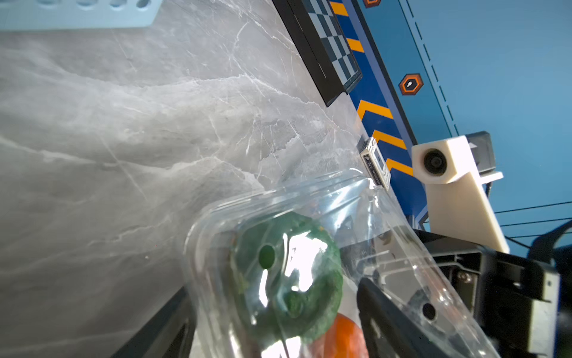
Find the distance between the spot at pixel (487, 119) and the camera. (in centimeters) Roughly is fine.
Roughly 43cm from the viewpoint.
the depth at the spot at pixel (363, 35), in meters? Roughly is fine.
Maybe 0.47m.
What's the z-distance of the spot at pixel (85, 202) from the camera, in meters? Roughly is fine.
Depth: 0.09m.
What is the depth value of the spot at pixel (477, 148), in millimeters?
It's roughly 158mm from the lens.
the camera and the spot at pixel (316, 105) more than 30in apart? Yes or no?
no
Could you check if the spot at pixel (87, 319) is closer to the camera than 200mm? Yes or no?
yes
